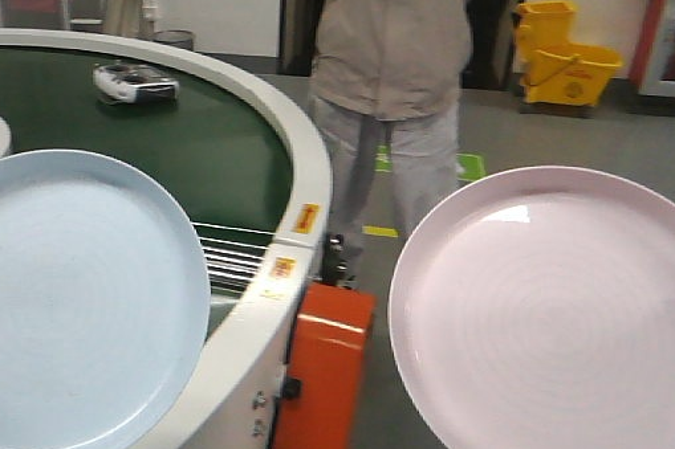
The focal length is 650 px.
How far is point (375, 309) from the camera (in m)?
0.779
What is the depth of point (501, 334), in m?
0.376
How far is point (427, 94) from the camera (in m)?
1.490
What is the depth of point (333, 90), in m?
1.633
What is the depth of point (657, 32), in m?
3.279
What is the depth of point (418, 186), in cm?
160.5
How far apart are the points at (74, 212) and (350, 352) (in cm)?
44.6
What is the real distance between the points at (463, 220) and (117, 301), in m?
0.220
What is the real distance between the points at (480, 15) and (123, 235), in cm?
127.2
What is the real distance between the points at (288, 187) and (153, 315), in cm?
72.5
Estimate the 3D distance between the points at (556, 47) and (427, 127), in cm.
212.1
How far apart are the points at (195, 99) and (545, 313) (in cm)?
114.2
